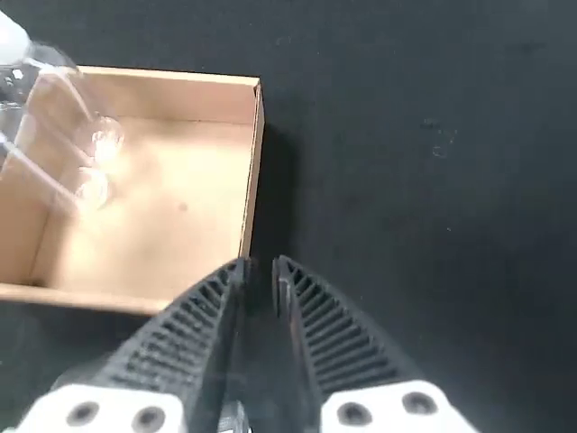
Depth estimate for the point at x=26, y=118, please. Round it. About 0.23m.
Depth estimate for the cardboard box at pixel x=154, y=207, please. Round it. About 0.29m.
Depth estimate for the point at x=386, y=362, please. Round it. About 0.09m.
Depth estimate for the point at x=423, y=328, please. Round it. About 0.26m.
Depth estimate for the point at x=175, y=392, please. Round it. About 0.08m.
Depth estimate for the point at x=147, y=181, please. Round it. About 0.30m.
